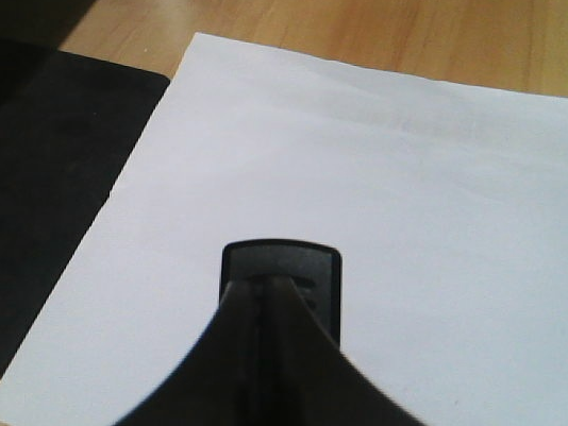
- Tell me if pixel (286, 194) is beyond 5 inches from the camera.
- yes
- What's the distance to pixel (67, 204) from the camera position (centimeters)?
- approx. 26.0 centimeters
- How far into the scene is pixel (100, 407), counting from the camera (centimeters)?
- approx. 21.3 centimeters
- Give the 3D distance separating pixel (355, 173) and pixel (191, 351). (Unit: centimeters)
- approx. 18.3 centimeters
